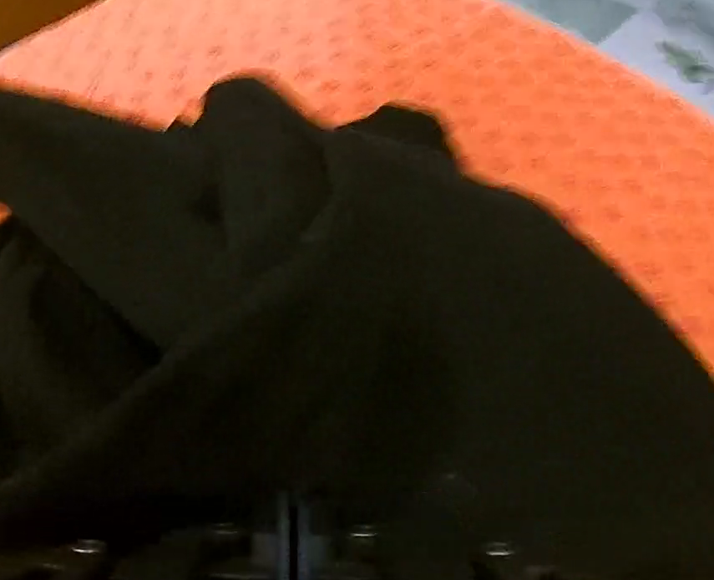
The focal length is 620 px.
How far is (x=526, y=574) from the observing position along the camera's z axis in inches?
3.14

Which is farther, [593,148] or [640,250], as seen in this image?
[593,148]

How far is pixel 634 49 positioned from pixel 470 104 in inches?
6.64

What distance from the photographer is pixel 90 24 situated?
0.386 metres

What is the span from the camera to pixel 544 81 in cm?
36.0

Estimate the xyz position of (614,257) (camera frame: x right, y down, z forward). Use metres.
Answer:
(0.123, -0.017, 0.280)

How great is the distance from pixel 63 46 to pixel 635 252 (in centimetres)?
37.7

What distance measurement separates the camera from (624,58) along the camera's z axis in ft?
1.282

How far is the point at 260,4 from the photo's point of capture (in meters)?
0.397

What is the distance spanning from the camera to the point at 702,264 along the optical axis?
0.283m

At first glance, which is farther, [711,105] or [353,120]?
[711,105]

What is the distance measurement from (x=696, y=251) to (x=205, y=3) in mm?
350

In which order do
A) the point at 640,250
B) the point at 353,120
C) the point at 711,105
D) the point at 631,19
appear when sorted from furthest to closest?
the point at 631,19 → the point at 711,105 → the point at 353,120 → the point at 640,250

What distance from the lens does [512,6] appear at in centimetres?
41.8

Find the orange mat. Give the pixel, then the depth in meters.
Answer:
(684, 186), 0.315 meters

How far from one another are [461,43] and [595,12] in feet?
0.466

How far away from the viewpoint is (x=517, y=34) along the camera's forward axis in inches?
15.35

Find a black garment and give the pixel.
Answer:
(392, 328)

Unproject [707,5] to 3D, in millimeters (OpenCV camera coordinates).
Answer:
(333, -273, 472)
